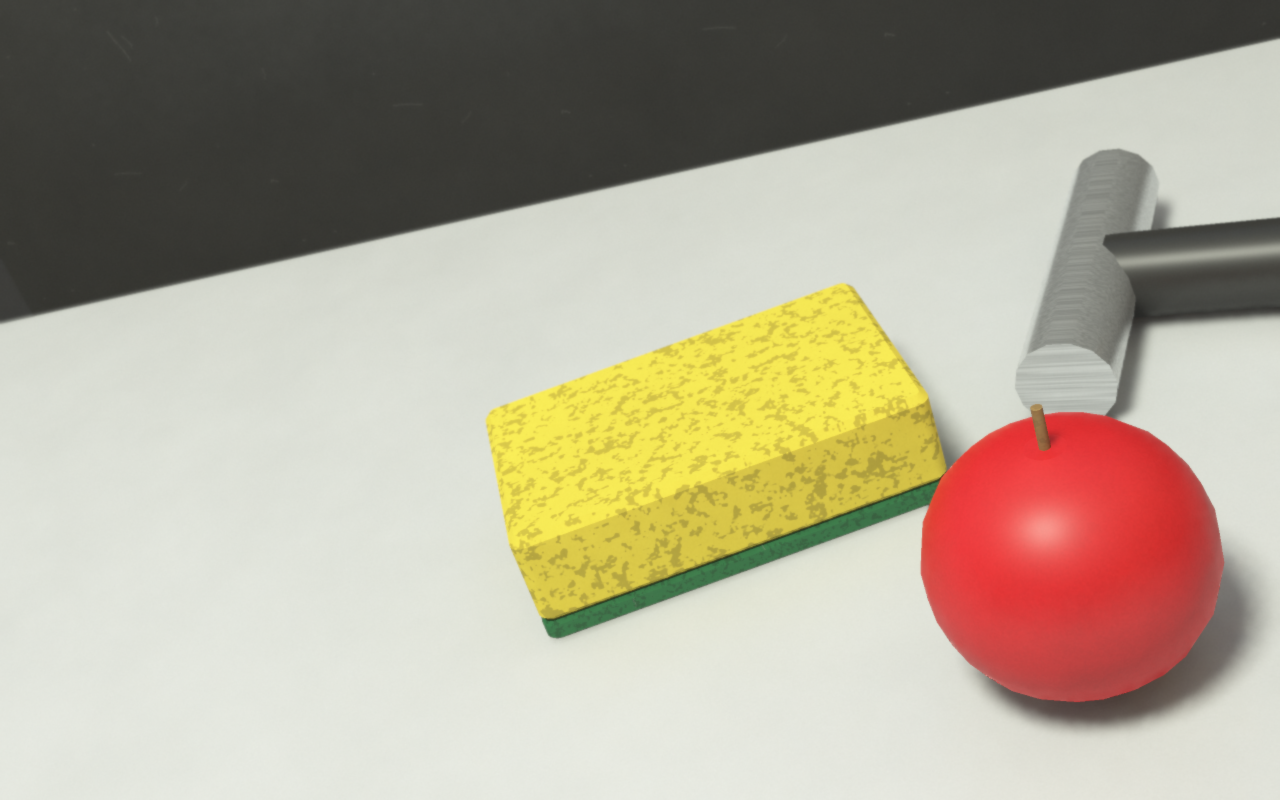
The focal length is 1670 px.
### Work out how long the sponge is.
Somewhere around 11.2 cm.

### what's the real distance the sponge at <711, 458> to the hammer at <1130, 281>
Approximately 13.4 cm.

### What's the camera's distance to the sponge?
Around 42.8 cm.

